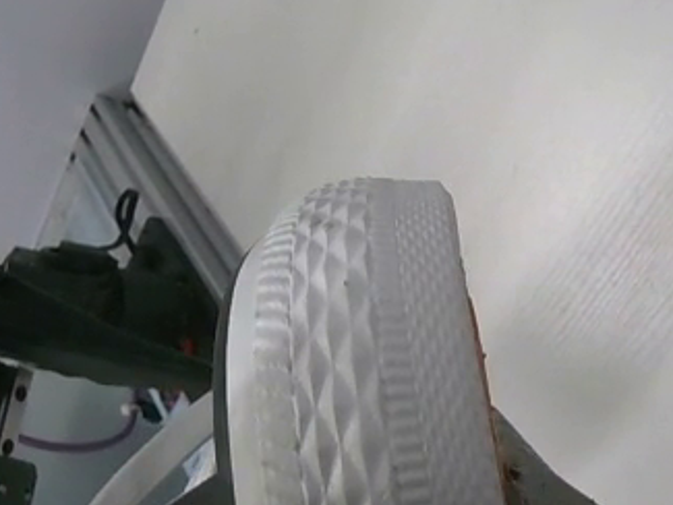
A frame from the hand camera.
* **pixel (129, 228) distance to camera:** 28.7 inches
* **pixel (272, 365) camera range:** 3.3 inches
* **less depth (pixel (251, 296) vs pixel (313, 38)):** pixel (251, 296)
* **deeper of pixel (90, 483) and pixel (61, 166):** pixel (61, 166)
